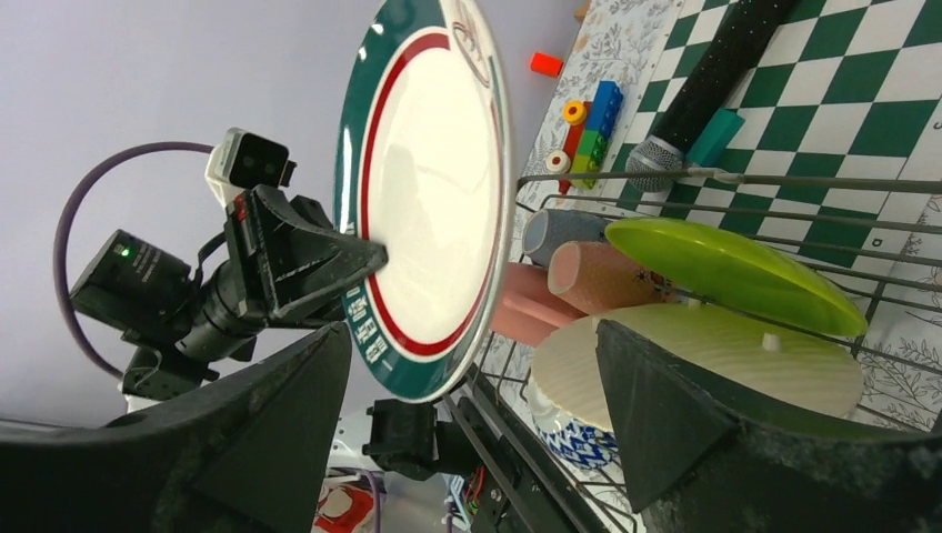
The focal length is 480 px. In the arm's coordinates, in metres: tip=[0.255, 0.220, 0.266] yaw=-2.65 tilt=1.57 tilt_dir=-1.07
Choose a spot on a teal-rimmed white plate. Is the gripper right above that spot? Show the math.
Teal-rimmed white plate: at (423, 172)
Going straight down, the gripper lands at: (916, 460)
Gap right in the image ≈ -0.044 m
Gap up in the image ≈ 0.120 m
Image right, in the arm's axes = (cos(yaw), sin(yaw)) = (cos(-2.65), sin(-2.65)) = (-0.882, -0.472)
Image up, in the arm's axes = (-sin(yaw), cos(yaw)) = (0.472, -0.882)
Move = gap right * image right + gap up * image up = -0.044 * (-0.882, -0.472) + 0.120 * (0.472, -0.882) = (0.095, -0.085) m
Goal = tip + move = (0.255, 0.220) + (0.095, -0.085) = (0.350, 0.135) m
Distance to move = sqrt(0.095^2 + (-0.085)^2) = 0.127 m
Lined up (within 0.02 m)? 0.127 >= 0.02, so no
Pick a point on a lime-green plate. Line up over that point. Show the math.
Lime-green plate: at (787, 297)
Going straight down, the gripper lands at: (916, 460)
Gap right in the image ≈ 0.013 m, ignoring height (the point only appears left of the landing spot because of the viewpoint)
Gap up in the image ≈ 0.068 m
Image right, in the arm's axes = (cos(yaw), sin(yaw)) = (cos(-2.65), sin(-2.65)) = (-0.882, -0.472)
Image up, in the arm's axes = (-sin(yaw), cos(yaw)) = (0.472, -0.882)
Move = gap right * image right + gap up * image up = 0.013 * (-0.882, -0.472) + 0.068 * (0.472, -0.882) = (0.021, -0.066) m
Goal = tip + move = (0.255, 0.220) + (0.021, -0.066) = (0.276, 0.154) m
Distance to move = sqrt(0.021^2 + (-0.066)^2) = 0.069 m
Already lined up (within 0.02 m)? 0.069 >= 0.02, so no
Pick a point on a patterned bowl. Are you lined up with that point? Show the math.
Patterned bowl: at (577, 441)
Going straight down, the gripper lands at: (916, 460)
Gap right in the image ≈ -0.189 m
Gap up in the image ≈ 0.059 m
Image right, in the arm's axes = (cos(yaw), sin(yaw)) = (cos(-2.65), sin(-2.65)) = (-0.882, -0.472)
Image up, in the arm's axes = (-sin(yaw), cos(yaw)) = (0.472, -0.882)
Move = gap right * image right + gap up * image up = -0.189 * (-0.882, -0.472) + 0.059 * (0.472, -0.882) = (0.195, 0.037) m
Goal = tip + move = (0.255, 0.220) + (0.195, 0.037) = (0.450, 0.257) m
Distance to move = sqrt(0.195^2 + 0.037^2) = 0.198 m
Lined up (within 0.02 m)? 0.198 >= 0.02, so no
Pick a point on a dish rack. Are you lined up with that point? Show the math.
Dish rack: at (898, 297)
Going straight down, the gripper lands at: (916, 460)
Gap right in the image ≈ 0.035 m, ignoring height (the point only appears left of the landing spot because of the viewpoint)
Gap up in the image ≈ 0.082 m
Image right, in the arm's axes = (cos(yaw), sin(yaw)) = (cos(-2.65), sin(-2.65)) = (-0.882, -0.472)
Image up, in the arm's axes = (-sin(yaw), cos(yaw)) = (0.472, -0.882)
Move = gap right * image right + gap up * image up = 0.035 * (-0.882, -0.472) + 0.082 * (0.472, -0.882) = (0.008, -0.089) m
Goal = tip + move = (0.255, 0.220) + (0.008, -0.089) = (0.263, 0.131) m
Distance to move = sqrt(0.008^2 + (-0.089)^2) = 0.089 m
Lined up (within 0.02 m)? 0.089 >= 0.02, so no
